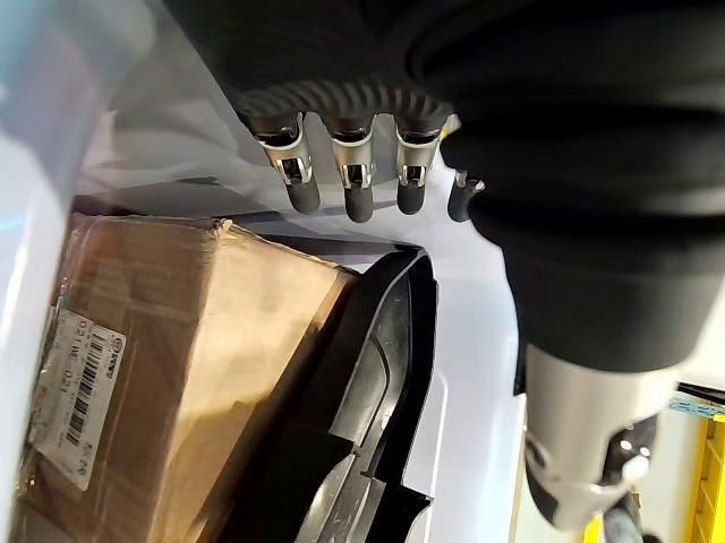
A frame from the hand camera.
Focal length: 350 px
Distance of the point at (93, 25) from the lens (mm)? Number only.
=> 91
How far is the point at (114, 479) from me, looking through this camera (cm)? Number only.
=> 16.2
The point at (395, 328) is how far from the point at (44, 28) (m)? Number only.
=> 0.221
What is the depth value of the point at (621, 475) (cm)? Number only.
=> 6.7
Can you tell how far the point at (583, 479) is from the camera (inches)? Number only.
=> 2.7
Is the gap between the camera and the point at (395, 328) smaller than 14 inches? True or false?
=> true
